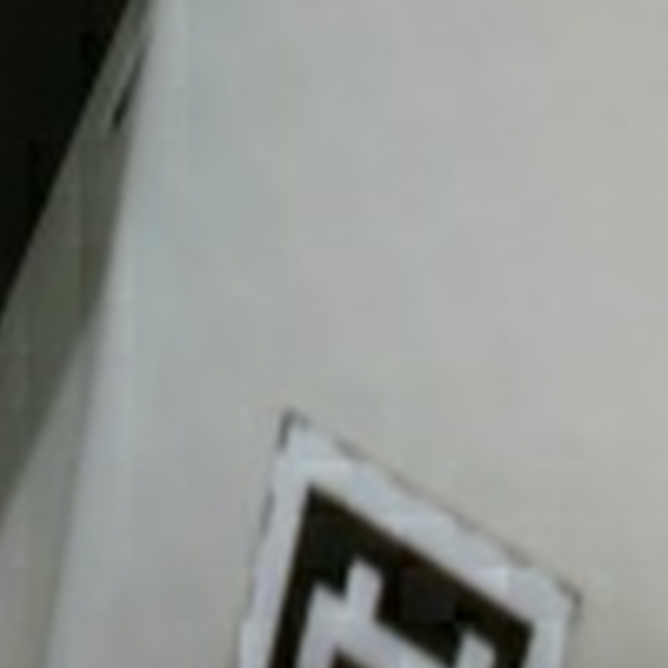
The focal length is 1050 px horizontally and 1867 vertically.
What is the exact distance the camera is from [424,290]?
0.288ft

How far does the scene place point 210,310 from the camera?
0.09m

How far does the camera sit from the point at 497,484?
0.09 metres

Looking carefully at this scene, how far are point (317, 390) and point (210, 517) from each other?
11 millimetres

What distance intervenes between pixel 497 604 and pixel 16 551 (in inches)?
2.52

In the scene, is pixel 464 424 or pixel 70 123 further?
pixel 70 123

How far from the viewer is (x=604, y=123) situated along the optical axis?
0.09 metres

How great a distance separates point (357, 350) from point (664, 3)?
2.8cm

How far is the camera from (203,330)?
0.09m

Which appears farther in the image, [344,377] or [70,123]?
[70,123]

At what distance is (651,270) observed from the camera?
0.09m

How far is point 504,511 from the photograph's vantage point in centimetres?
9.1

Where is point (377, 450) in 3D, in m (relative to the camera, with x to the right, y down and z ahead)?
(0.004, 0.006, 0.090)

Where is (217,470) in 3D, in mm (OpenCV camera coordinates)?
(-10, 7, 91)

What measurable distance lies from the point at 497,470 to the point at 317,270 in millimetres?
18

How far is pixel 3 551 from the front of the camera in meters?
0.13

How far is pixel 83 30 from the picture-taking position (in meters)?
0.25

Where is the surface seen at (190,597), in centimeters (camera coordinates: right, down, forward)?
(-1.3, 1.3, 9.3)

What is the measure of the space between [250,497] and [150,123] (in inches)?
0.80
